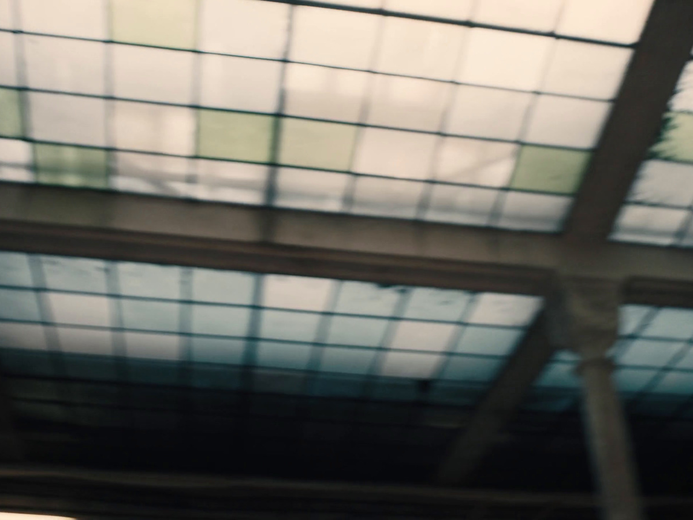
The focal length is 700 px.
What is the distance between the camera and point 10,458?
22028mm

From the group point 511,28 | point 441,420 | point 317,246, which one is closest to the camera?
point 511,28

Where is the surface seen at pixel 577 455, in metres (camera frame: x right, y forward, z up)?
(7.73, 23.39, -6.53)

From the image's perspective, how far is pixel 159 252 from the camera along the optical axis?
14124 mm

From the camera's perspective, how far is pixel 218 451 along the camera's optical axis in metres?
22.7

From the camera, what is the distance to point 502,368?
1857 cm

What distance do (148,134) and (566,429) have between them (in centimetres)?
1577

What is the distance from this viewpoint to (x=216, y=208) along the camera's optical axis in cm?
1420

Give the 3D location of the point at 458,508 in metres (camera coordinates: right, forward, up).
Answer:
(3.87, 24.21, -8.60)

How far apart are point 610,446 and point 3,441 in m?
17.4

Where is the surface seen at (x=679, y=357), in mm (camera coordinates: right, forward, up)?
(8859, 18553, -2589)

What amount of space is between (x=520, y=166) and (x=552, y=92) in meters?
1.64

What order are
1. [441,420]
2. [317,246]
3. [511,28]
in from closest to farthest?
[511,28], [317,246], [441,420]

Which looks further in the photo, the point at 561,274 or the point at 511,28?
the point at 561,274

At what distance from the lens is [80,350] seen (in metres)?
18.1

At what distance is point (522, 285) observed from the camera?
589 inches

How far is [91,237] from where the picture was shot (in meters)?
13.8

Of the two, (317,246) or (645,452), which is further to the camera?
(645,452)

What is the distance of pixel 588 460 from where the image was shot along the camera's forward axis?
23700 millimetres

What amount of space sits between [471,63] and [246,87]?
3.96m

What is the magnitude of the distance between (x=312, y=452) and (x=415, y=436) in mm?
3480

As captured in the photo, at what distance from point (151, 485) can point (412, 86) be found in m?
16.2

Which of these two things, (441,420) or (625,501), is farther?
(441,420)
